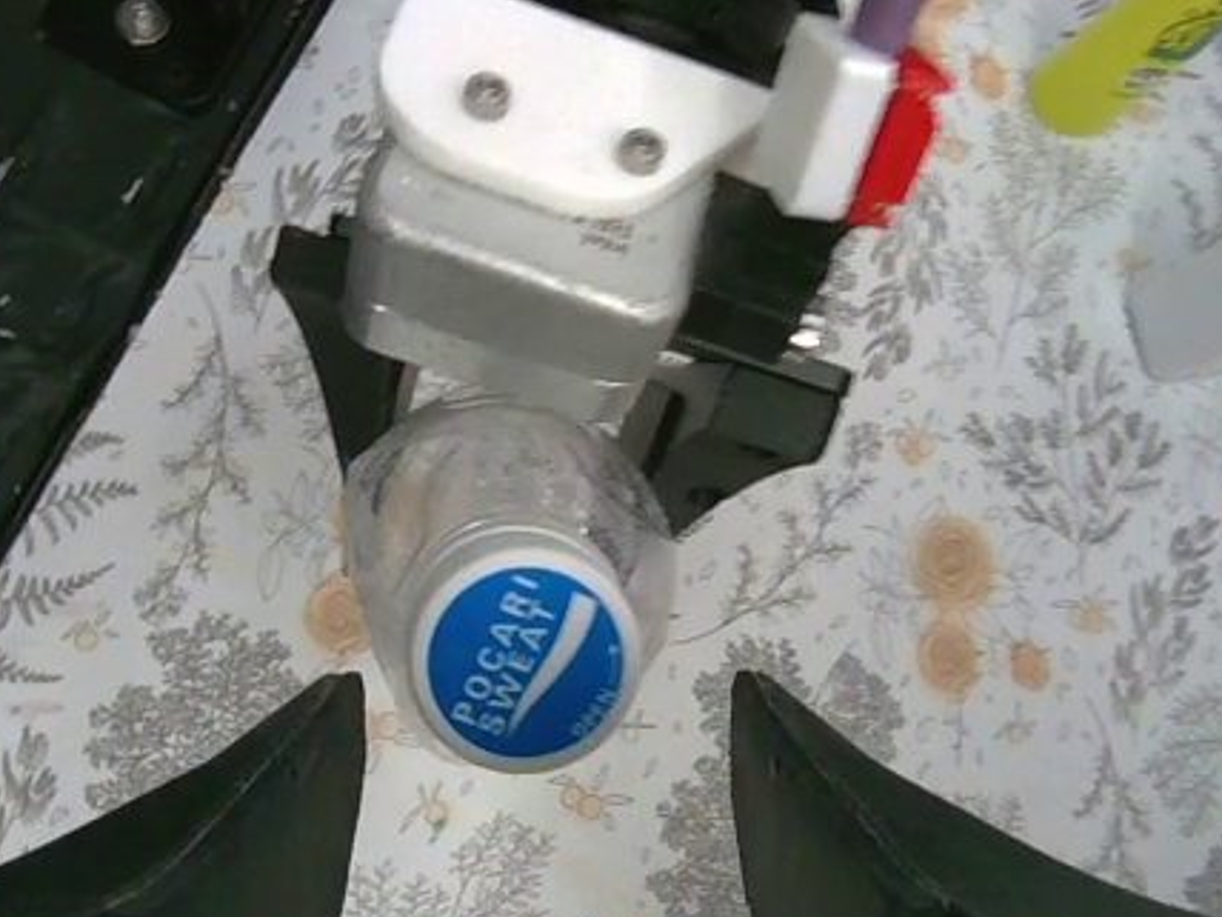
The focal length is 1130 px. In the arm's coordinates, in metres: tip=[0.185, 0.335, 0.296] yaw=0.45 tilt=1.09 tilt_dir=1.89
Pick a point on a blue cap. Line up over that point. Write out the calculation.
Blue cap: at (529, 649)
Going straight down, the gripper lands at: (544, 702)
Gap right in the picture ≈ -0.005 m
Gap up in the picture ≈ 0.005 m
Picture right, in the arm's axes = (cos(yaw), sin(yaw)) = (cos(0.45), sin(0.45)) = (0.900, 0.435)
Picture up, in the arm's axes = (-sin(yaw), cos(yaw)) = (-0.435, 0.900)
Move = gap right * picture right + gap up * picture up = -0.005 * (0.900, 0.435) + 0.005 * (-0.435, 0.900) = (-0.007, 0.002) m
Goal = tip + move = (0.185, 0.335) + (-0.007, 0.002) = (0.178, 0.337) m
Distance to move = sqrt((-0.007)^2 + 0.002^2) = 0.007 m
Lined up before the move (within 0.02 m)? 0.007 < 0.02, so yes
